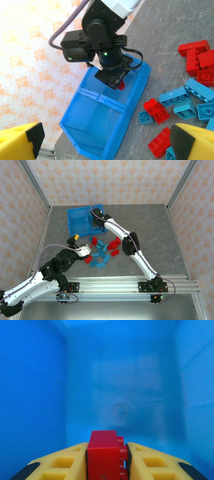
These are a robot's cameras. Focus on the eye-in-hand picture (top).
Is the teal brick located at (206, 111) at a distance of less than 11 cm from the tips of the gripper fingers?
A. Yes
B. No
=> B
